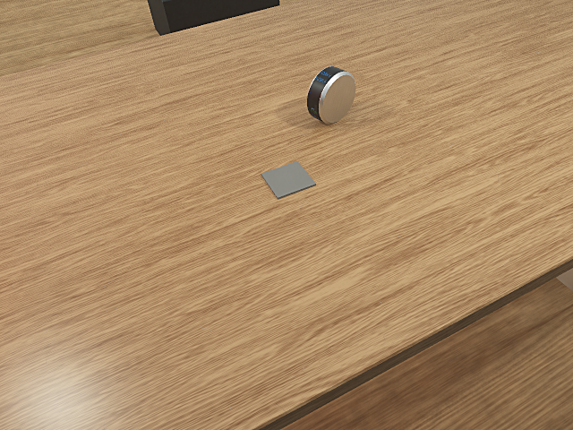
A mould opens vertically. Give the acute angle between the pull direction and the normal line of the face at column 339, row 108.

90°.

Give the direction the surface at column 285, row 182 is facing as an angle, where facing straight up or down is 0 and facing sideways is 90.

0°.

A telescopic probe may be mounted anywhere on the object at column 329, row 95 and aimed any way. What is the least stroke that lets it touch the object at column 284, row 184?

9 cm.

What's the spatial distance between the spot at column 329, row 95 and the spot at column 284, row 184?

16 cm.

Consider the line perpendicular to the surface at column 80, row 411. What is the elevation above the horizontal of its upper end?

90°.

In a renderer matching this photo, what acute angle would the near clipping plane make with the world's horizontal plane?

45°.

